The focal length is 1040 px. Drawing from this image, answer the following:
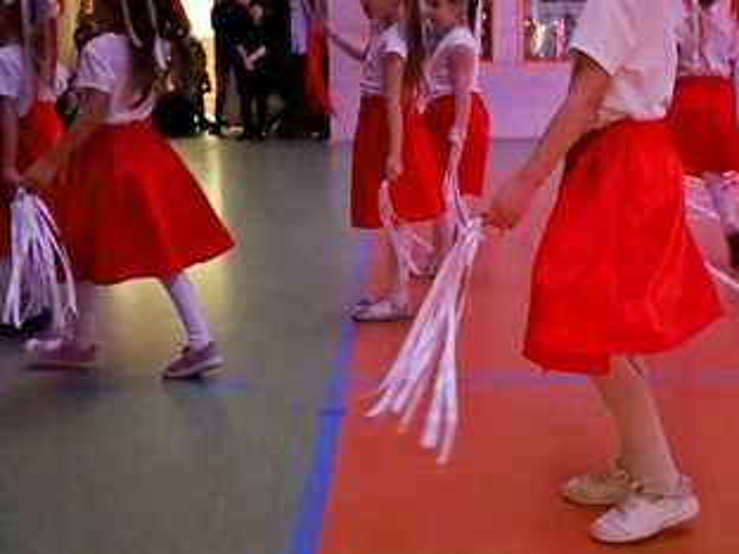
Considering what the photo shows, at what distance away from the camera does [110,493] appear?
8.74 feet

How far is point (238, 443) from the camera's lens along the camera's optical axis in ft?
9.71

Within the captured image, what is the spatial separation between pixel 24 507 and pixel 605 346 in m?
1.44

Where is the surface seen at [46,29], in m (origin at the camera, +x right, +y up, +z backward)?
(-1.21, 0.93, -4.02)

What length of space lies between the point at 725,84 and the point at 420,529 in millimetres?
3656

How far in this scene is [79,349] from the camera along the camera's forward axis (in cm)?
372

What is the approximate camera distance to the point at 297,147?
37.0 feet

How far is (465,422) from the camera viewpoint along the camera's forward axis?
10.0 feet

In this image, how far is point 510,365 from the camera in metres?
3.59

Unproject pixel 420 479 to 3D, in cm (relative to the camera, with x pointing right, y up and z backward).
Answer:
(13, -51, -267)

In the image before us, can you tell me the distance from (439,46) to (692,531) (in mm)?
2637

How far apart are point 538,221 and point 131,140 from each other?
12.1ft

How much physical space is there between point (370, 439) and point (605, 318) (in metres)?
1.05

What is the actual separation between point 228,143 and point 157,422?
9.01 m

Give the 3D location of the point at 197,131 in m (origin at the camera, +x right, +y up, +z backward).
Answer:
(-2.09, 1.80, -13.03)

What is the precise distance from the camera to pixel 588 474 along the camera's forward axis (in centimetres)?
259

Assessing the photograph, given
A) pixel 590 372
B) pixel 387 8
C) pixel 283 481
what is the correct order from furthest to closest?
pixel 387 8 → pixel 283 481 → pixel 590 372

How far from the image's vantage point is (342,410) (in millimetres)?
3203

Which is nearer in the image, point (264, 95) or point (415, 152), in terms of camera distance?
point (415, 152)

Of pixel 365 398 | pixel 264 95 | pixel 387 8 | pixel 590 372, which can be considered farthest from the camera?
pixel 264 95

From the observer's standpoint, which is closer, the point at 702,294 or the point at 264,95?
the point at 702,294

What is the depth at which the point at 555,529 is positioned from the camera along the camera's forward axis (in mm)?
2371

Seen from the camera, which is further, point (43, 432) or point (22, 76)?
point (22, 76)
